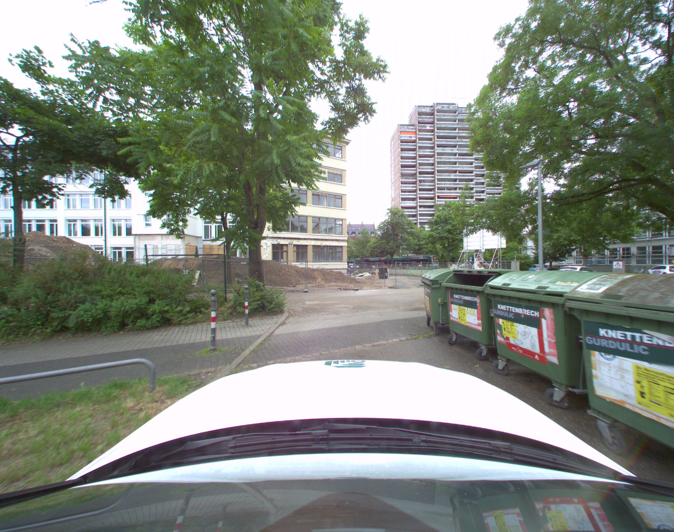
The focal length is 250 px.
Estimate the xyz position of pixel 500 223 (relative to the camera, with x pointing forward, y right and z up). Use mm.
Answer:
(11279, 7119, 1837)

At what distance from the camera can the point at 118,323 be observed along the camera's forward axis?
19.6 ft

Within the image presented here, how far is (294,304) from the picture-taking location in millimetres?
10714

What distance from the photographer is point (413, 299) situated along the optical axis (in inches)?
482

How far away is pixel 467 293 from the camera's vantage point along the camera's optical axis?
4417mm

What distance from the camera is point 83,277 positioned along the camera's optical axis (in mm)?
5893

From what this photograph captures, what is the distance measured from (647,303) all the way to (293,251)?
3514cm

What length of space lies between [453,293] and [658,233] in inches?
792

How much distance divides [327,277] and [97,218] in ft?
127

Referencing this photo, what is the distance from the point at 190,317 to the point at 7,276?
3.71 metres

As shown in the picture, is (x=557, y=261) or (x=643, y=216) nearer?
(x=643, y=216)

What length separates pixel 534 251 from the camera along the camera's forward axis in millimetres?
45797

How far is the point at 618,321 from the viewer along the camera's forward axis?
1.95 meters

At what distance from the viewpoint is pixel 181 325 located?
6.47 m

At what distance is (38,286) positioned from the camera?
5.44 m

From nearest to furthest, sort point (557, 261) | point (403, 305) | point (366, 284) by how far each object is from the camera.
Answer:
point (403, 305), point (366, 284), point (557, 261)

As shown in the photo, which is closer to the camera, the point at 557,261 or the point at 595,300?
the point at 595,300

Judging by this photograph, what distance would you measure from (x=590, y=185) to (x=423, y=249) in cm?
4997

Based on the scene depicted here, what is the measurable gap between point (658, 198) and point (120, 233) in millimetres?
54604

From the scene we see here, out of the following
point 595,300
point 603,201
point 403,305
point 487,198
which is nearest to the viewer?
point 595,300

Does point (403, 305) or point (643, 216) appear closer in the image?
point (403, 305)

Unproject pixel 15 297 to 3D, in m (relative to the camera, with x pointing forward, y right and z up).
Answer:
(5.63, -7.28, -0.72)

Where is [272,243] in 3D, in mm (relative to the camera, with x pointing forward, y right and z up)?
(34163, -9317, 2857)
